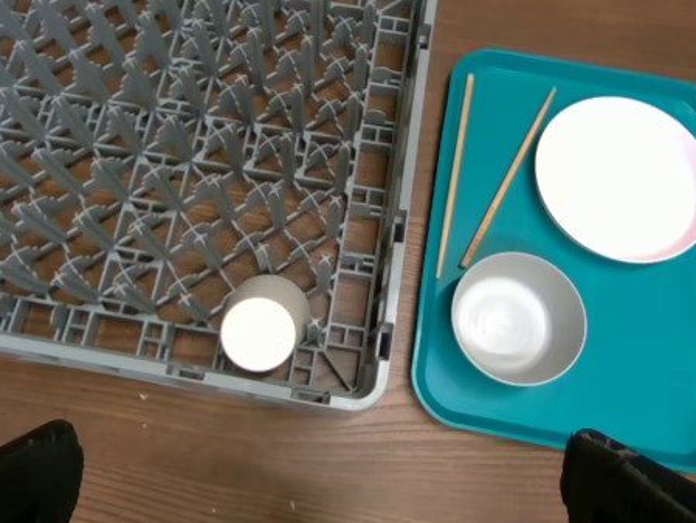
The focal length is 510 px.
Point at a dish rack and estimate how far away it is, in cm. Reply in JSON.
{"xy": [144, 148], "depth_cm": 51.3}
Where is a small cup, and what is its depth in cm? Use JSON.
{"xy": [265, 318], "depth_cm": 37.4}
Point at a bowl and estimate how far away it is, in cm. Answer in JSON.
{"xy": [516, 314], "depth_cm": 48.6}
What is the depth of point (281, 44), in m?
0.565
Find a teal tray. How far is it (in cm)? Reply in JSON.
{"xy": [648, 388], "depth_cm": 47.7}
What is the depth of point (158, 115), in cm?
52.5
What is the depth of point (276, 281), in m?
0.432
